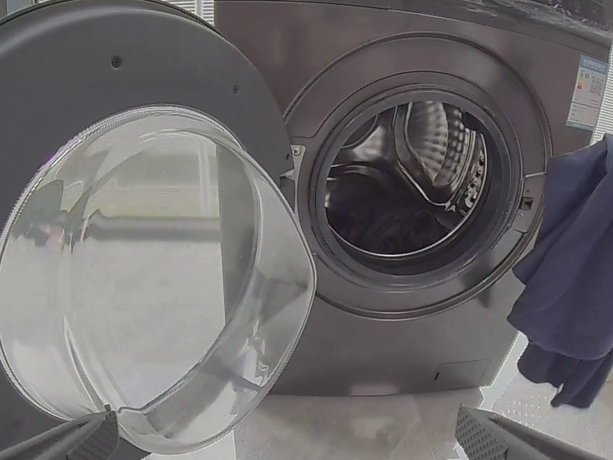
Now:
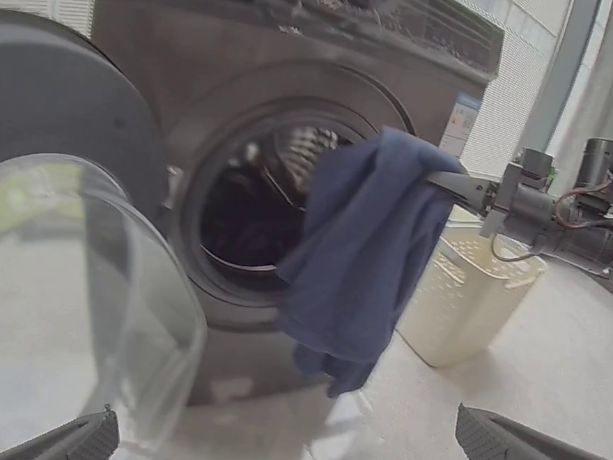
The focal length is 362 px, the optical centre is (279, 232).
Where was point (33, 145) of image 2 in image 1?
[161, 94]
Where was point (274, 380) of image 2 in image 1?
[407, 378]
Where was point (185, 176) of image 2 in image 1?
[308, 154]
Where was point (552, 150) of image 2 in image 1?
out of view
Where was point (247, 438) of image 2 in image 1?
[369, 434]
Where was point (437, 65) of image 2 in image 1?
[549, 26]
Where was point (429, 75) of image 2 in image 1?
[543, 38]
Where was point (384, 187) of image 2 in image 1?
moved
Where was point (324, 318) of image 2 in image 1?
moved
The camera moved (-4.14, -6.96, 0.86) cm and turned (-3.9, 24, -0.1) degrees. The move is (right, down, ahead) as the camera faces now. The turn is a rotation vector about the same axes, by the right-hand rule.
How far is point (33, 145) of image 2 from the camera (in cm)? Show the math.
In image 1: (161, 94)
Lens distortion: too large to triangulate
Depth: about 18.3 cm
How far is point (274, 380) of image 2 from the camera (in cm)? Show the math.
In image 1: (407, 378)
Lens distortion: too large to triangulate
Depth: about 74.0 cm
